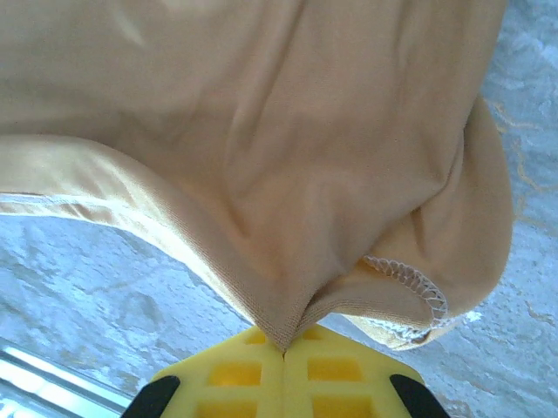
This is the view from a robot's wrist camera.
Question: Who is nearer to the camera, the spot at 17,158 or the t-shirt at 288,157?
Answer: The t-shirt at 288,157.

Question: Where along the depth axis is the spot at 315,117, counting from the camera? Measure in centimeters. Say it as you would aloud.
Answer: Fifteen centimetres.

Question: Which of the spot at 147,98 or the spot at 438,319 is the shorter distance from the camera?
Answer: The spot at 438,319.

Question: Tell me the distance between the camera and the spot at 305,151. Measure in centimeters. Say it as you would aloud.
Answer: Sixteen centimetres.

